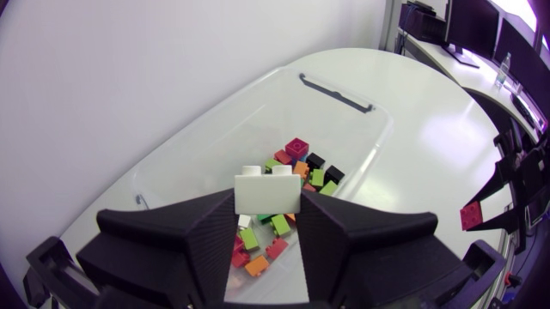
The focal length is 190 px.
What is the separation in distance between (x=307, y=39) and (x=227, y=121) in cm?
58.6

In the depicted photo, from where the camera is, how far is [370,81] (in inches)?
21.31

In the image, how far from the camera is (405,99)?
0.476 metres

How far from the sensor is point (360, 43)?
1021mm

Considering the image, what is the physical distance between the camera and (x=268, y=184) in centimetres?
9.5

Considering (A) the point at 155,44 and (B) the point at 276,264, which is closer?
(B) the point at 276,264

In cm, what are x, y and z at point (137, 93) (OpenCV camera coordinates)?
(-28.8, -10.5, 35.7)

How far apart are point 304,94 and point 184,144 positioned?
0.632ft

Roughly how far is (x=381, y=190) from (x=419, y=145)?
181 millimetres

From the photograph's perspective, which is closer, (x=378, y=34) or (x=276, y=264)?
(x=276, y=264)

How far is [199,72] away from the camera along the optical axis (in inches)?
17.73

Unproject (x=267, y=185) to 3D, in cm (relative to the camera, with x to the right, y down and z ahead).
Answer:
(0.0, 2.3, 9.5)

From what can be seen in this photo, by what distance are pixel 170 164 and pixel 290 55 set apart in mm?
589

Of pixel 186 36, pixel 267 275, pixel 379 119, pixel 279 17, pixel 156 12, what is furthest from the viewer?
pixel 279 17

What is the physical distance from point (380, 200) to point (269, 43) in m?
0.526

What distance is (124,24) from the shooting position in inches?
9.94

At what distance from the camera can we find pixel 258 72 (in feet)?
1.945

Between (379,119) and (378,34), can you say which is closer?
(379,119)

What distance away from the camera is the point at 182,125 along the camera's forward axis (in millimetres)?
494

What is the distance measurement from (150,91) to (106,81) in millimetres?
112

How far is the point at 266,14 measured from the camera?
0.483m

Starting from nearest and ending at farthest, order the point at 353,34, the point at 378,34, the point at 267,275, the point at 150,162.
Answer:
the point at 267,275, the point at 150,162, the point at 353,34, the point at 378,34

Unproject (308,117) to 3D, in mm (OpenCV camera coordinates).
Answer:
(70, -39, 324)
